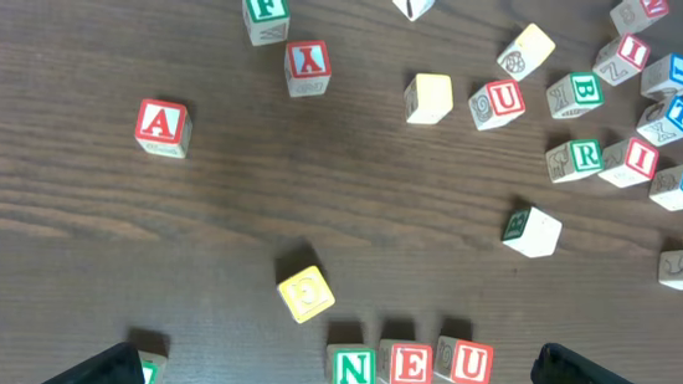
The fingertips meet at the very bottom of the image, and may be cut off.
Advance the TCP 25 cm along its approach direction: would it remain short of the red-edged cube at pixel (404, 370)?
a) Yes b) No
b)

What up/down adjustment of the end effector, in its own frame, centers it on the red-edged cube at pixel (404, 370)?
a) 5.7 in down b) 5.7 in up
a)

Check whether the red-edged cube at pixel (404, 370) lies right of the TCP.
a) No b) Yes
b)

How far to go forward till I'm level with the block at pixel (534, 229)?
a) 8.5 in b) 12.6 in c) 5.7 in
a)

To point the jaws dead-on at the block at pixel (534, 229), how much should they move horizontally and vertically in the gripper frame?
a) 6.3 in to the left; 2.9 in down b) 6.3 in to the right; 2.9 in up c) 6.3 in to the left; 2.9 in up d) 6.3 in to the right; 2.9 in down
d)

